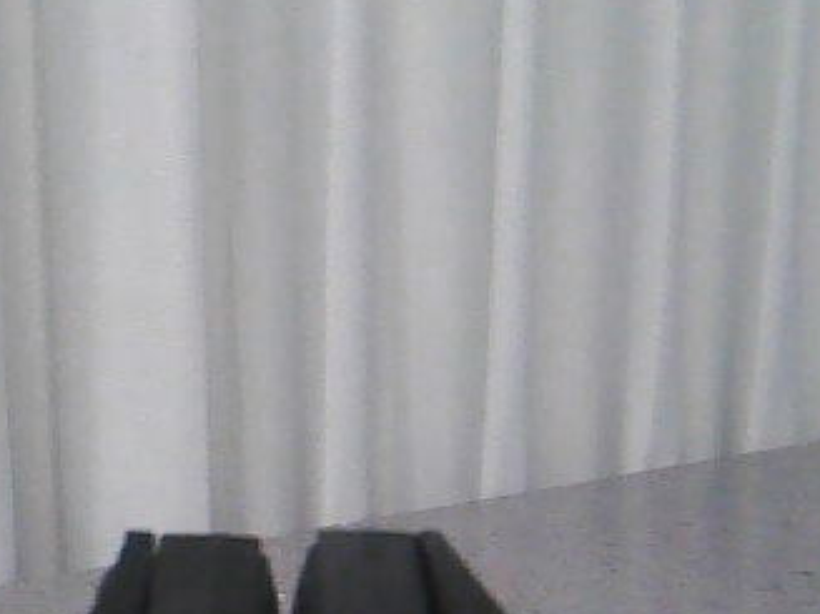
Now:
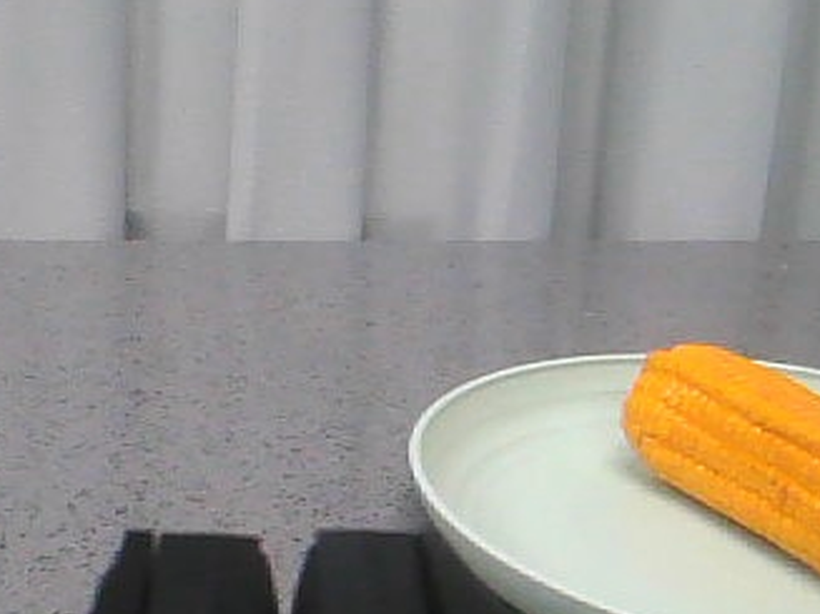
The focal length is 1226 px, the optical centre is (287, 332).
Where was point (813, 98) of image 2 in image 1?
[237, 417]
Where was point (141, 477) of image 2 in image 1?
out of view
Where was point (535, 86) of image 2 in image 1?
out of view
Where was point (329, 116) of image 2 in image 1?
out of view
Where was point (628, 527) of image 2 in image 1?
out of view
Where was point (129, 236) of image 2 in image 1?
out of view
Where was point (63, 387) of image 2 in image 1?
out of view
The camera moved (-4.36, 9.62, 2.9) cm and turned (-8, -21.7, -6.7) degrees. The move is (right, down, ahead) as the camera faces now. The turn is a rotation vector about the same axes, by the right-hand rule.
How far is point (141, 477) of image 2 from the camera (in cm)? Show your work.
Match in image 1: out of view, so can't triangulate
Depth ≈ 40.7 cm
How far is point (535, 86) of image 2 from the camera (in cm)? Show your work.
Match in image 1: out of view, so can't triangulate
Depth ≈ 70.3 cm
